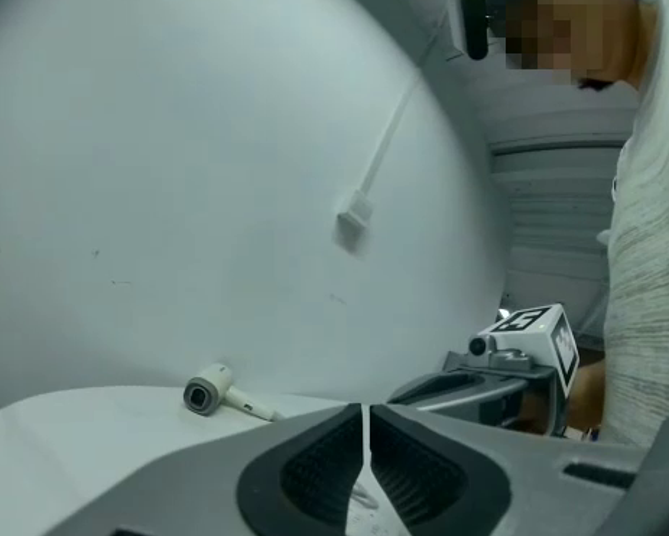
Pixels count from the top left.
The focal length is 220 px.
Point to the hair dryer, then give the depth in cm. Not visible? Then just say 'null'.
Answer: column 210, row 395, 34.4 cm
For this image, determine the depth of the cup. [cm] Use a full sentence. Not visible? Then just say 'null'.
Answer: null
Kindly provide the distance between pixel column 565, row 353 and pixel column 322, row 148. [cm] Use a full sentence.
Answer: The distance separating pixel column 565, row 353 and pixel column 322, row 148 is roughly 66.6 cm.
